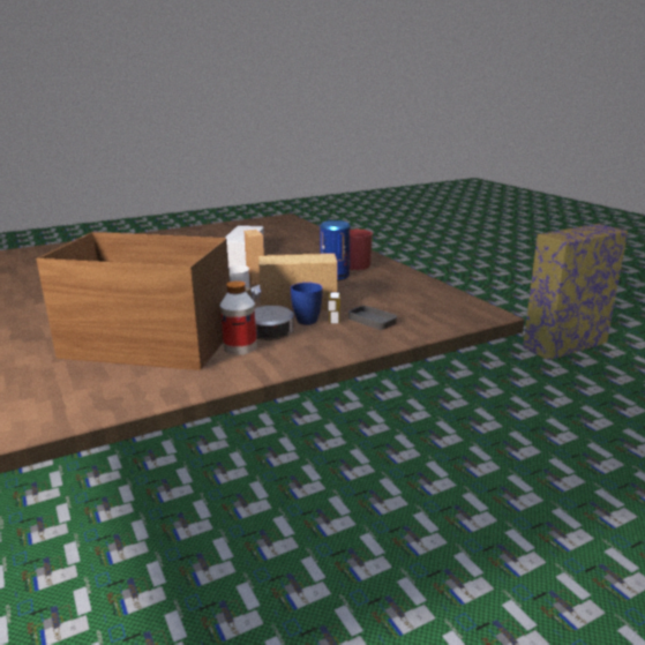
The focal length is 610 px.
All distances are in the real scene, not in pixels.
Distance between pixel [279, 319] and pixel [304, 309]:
0.06 m
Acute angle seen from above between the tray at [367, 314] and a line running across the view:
43 degrees
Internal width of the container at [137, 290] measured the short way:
0.16 m
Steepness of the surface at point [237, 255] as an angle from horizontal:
90 degrees
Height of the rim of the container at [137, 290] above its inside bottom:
0.17 m
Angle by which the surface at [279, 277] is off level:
90 degrees
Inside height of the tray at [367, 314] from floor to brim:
0.01 m
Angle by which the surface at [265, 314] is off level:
0 degrees
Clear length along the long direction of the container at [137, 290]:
0.25 m
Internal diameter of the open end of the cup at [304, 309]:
0.05 m
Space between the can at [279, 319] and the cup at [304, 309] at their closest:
0.01 m
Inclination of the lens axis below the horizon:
23 degrees
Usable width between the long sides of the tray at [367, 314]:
0.04 m
